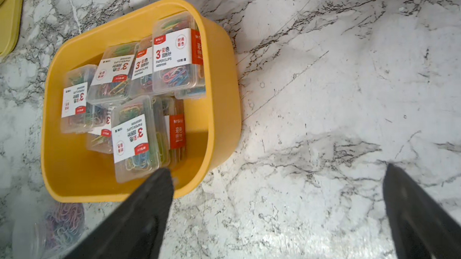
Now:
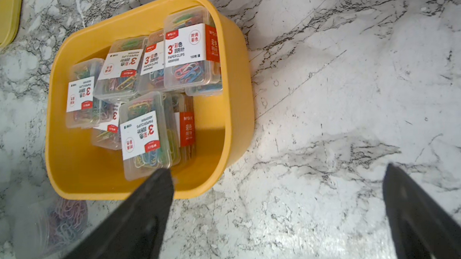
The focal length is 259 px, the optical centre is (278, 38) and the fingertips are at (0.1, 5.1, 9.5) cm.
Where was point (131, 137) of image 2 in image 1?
[122, 141]
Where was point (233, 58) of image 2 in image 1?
[218, 61]
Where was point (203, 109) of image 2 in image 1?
[193, 111]
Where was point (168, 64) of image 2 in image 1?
[156, 68]
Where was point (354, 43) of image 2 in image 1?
[336, 44]
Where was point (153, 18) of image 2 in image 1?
[143, 24]
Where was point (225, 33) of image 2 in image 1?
[208, 37]
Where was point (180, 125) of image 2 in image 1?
[170, 128]
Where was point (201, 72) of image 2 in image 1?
[188, 75]
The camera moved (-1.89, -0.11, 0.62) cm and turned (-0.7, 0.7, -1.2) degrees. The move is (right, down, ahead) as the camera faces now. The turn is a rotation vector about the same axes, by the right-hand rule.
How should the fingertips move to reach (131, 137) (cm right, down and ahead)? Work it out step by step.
Same point in image 1: (122, 141)
Lens distortion: small
Without the rotation = (122, 141) rotated by (0.7, -0.7, 1.2) degrees = (116, 135)
Parallax in x = 116 - 131 = -15 px
Pixels from centre = 116 - 278 = -162 px
Depth = (focal length · move right - pixels from centre · move ahead) / parallax = (259 · (-1.89) - (-162) · 0.62) / (-15) = (-489.51 - (-100.44)) / (-15) = -389.07 / (-15) = 25.9 cm
Right of the camera ≈ -14.6 cm
Down from the camera ≈ 9.4 cm
Offset = (right, down, depth) - fingertips = (-14.6, 9.4, 25.9) - (0.1, 5.1, 9.5) = (-14.7, 4.3, 16.4) cm
Between the fingers? no
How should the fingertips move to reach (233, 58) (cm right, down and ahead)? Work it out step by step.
Same point in image 1: (218, 61)
Lens distortion: small
Without the rotation = (218, 61) rotated by (0.7, -0.7, 1.2) degrees = (214, 57)
Parallax in x = 214 - 233 = -19 px
Pixels from centre = 214 - 278 = -64 px
Depth = (focal length · move right - pixels from centre · move ahead) / parallax = (259 · (-1.89) - (-64) · 0.62) / (-19) = (-489.51 - (-39.68)) / (-19) = -449.83 / (-19) = 23.7 cm
Right of the camera = (x - centre x) · depth / focal length = (233 - 278) · 23.7 / 259 = -4.1 cm
Down from the camera = (y - centre y) · depth / focal length = (58 - 38) · 23.7 / 259 = 1.8 cm
Offset = (right, down, depth) - fingertips = (-4.1, 1.8, 23.7) - (0.1, 5.1, 9.5) = (-4.2, -3.3, 14.2) cm
Between the fingers? no
